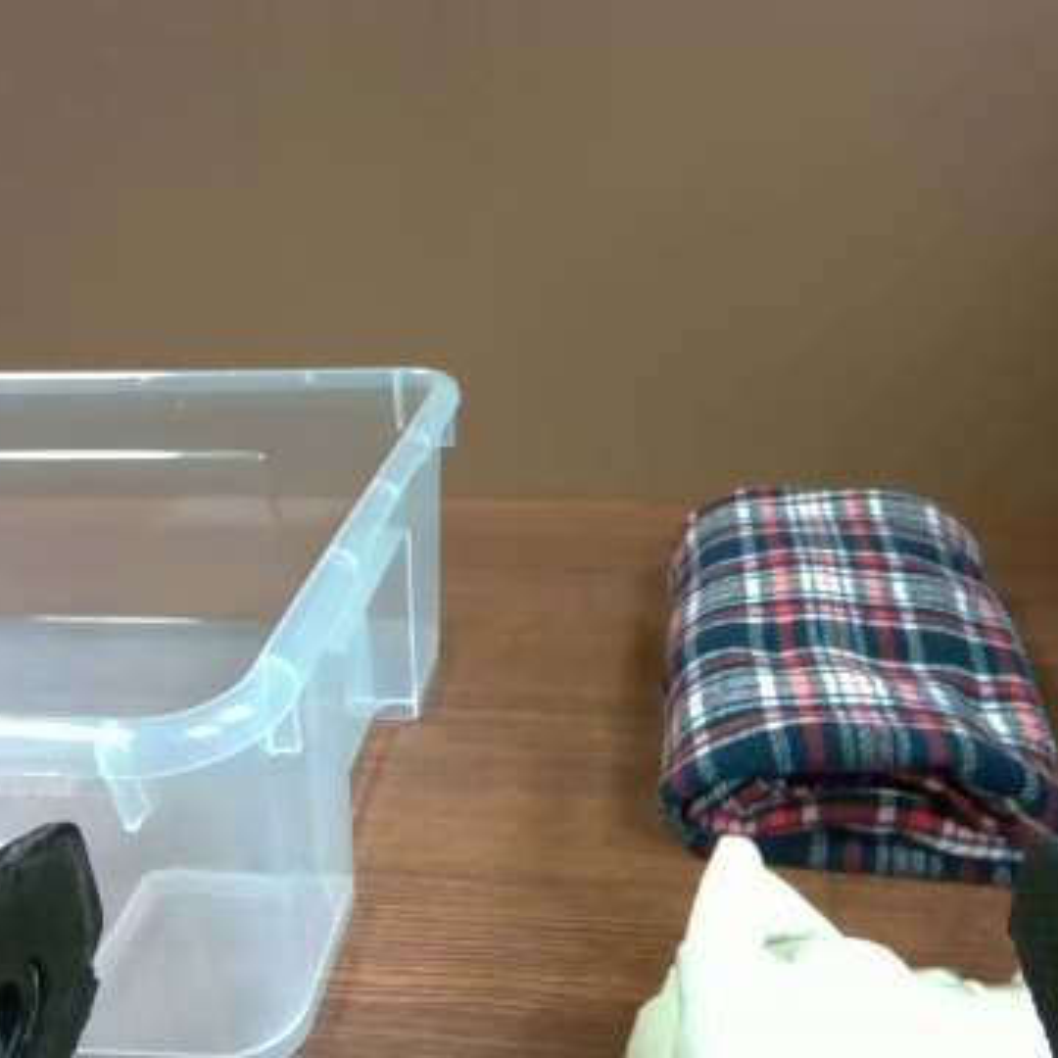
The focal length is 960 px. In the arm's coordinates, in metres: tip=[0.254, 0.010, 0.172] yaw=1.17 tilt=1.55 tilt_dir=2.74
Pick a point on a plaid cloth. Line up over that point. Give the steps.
Plaid cloth: at (859, 736)
Where the gripper would land: below the image
Error right in the image ≈ 0.091 m
Error up in the image ≈ 0.191 m
Image right, in the arm's axes = (cos(yaw), sin(yaw)) = (cos(1.17), sin(1.17)) = (0.390, 0.921)
Image up, in the arm's axes = (-sin(yaw), cos(yaw)) = (-0.921, 0.390)
Move = error right × image right + error up × image up = 0.091 × (0.390, 0.921) + 0.191 × (-0.921, 0.390) = (-0.140, 0.158) m
Target = tip + move = (0.254, 0.010) + (-0.140, 0.158) = (0.114, 0.168) m
Distance to move = √((-0.140)² + 0.158²) = 0.211 m
Lined up before the move (within 0.02 m)? 0.211 ≥ 0.02, so no
